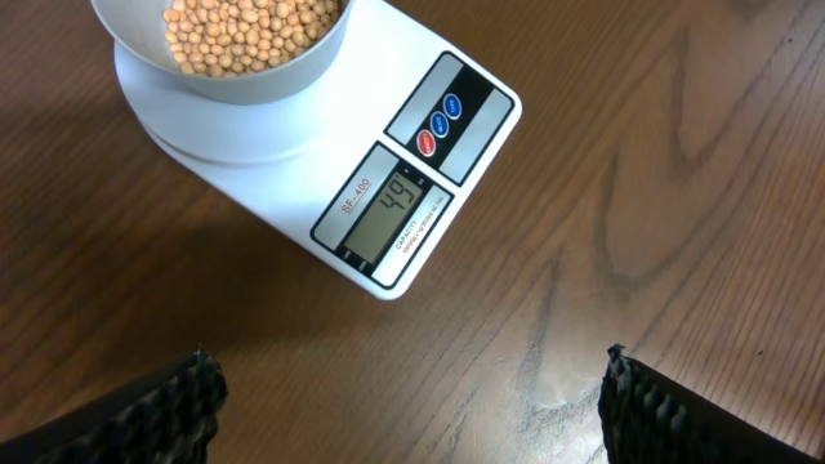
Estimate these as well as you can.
**Question:** what's the in-plane offset to the scale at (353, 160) from the tool tip's line
Report lengths in m.
**Answer:** 0.03 m left and 0.00 m up

**Question:** What would it take, sideways and vertically, for the arm to point at the white bowl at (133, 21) (m)?
**Answer:** 0.13 m left and 0.08 m up

**Question:** In gripper-forward terms, how far away is the display from the tips (m)?
**Answer:** 0.15 m

**Question:** Is the display located on the left relative to the gripper in this image? (Y/N)
**Answer:** Y

